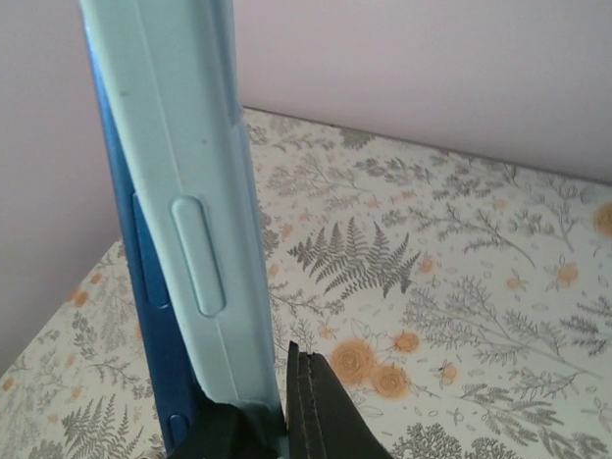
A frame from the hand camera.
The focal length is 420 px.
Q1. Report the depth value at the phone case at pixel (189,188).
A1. 4.9 cm

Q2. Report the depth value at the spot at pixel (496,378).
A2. 35.4 cm

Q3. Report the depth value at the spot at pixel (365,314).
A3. 43.1 cm

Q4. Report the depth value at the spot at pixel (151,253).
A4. 5.9 cm

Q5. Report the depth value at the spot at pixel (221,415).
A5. 6.6 cm

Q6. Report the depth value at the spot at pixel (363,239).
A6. 48.4 cm

